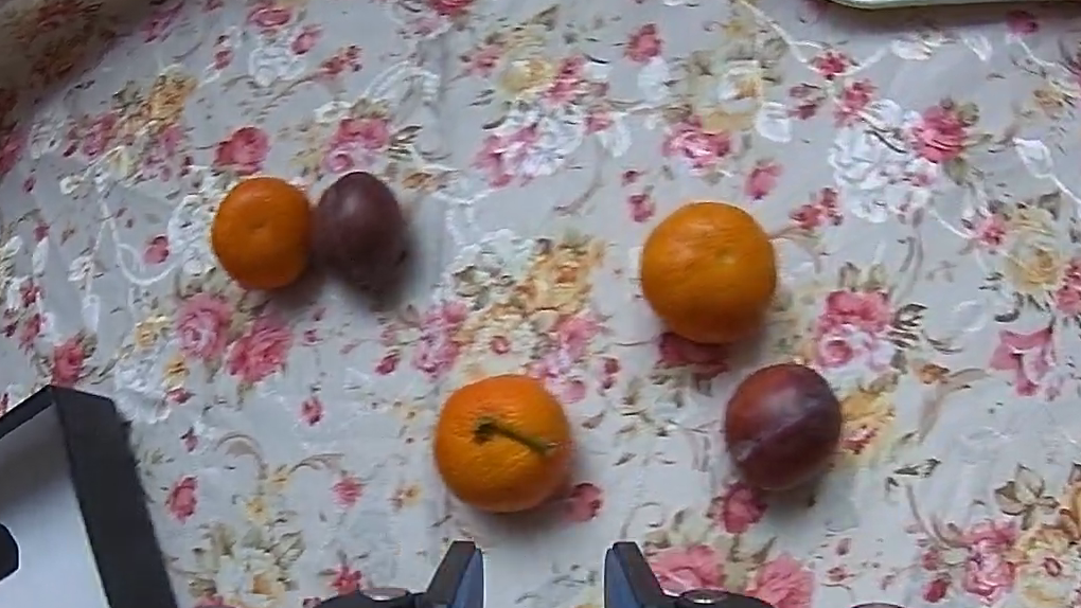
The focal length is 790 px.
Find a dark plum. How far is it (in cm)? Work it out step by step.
Location: (361, 232)
Opposite edges: (314, 208), (411, 257)
Size in pixels = sqrt((411 - 314)**2 + (257 - 208)**2) = 109 px
Actual size ~ 3.7 cm
Distance from the camera = focal length * actual size / size in pixels = 790 * 3.7 / 109 = 26.8 cm
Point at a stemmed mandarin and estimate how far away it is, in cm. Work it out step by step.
Location: (501, 444)
Opposite edges: (502, 376), (502, 514)
Size in pixels = 514 - 376 = 138 px
Actual size ~ 4.0 cm
Distance from the camera = focal length * actual size / size in pixels = 790 * 4.0 / 138 = 22.9 cm
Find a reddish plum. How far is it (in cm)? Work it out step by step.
Location: (782, 426)
Opposite edges: (761, 368), (806, 486)
Size in pixels = sqrt((806 - 761)**2 + (486 - 368)**2) = 126 px
Actual size ~ 3.6 cm
Distance from the camera = focal length * actual size / size in pixels = 790 * 3.6 / 126 = 22.6 cm
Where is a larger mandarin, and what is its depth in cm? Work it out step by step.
Location: (708, 272)
Opposite edges: (709, 201), (709, 345)
Size in pixels = 345 - 201 = 144 px
Actual size ~ 4.2 cm
Distance from the camera = focal length * actual size / size in pixels = 790 * 4.2 / 144 = 23.0 cm
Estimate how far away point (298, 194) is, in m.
0.267
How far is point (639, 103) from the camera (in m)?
0.267
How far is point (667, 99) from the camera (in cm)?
26.6
